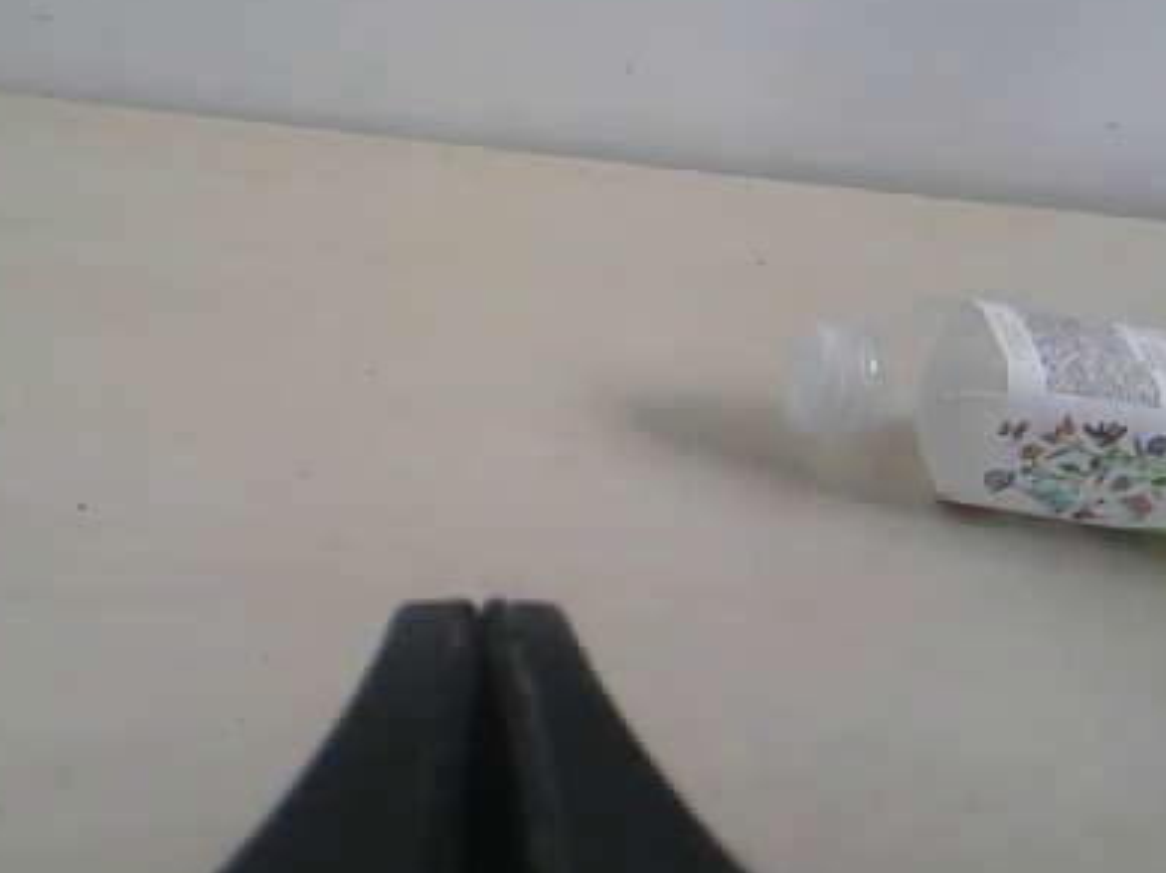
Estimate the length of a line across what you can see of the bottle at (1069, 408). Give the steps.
Actual size ≈ 6.8 cm
Edges: (1051, 516), (1085, 322)
Size in pixels = √((1085 - 1051)² + (516 - 322)²) = 197 px
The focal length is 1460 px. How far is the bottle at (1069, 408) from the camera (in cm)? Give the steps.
Depth = focal length × actual size / size in pixels = 1460 × 6.8 / 197 = 50.4 cm
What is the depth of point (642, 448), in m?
0.507
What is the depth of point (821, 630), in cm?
45.4
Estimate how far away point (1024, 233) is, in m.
0.703
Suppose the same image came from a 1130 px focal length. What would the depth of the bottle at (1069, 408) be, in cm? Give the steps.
Depth = focal length × actual size / size in pixels = 1130 × 6.8 / 197 = 39.0 cm
